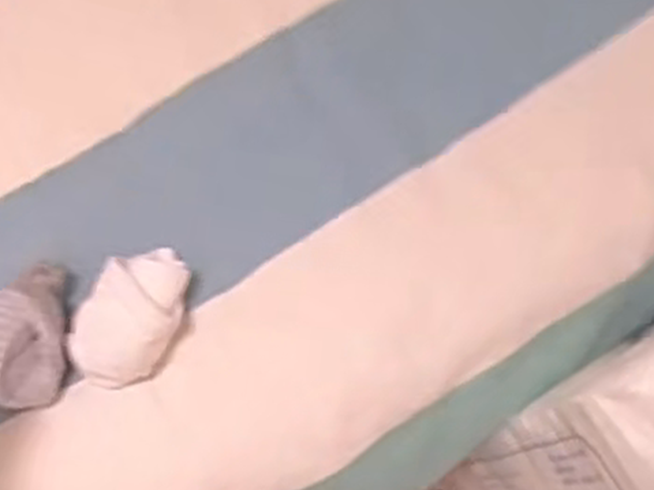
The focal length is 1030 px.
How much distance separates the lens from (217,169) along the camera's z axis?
0.718 m

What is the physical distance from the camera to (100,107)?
2.476ft

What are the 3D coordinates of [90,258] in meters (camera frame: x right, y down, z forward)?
(-0.163, 0.009, 0.699)

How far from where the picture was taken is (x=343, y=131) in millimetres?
730

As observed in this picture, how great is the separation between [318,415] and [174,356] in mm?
102

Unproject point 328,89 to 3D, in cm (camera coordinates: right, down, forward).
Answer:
(0.0, -11.0, 73.6)

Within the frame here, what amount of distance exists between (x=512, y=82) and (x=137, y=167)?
0.275 m

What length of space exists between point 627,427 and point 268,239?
288 mm

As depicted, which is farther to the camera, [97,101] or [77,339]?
[97,101]

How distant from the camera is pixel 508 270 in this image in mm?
686

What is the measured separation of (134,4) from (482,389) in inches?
14.33

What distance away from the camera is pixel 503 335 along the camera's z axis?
0.686 metres

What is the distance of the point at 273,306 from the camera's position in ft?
2.227

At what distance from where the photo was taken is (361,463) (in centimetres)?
67.4

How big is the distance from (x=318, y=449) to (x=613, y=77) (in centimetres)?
31.7

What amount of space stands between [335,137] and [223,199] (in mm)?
90

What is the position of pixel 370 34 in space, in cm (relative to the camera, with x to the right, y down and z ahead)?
(3.1, -15.1, 75.4)

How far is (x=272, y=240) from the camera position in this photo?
0.714 meters

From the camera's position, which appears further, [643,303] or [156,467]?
[643,303]

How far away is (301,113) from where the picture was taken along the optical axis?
0.731 meters
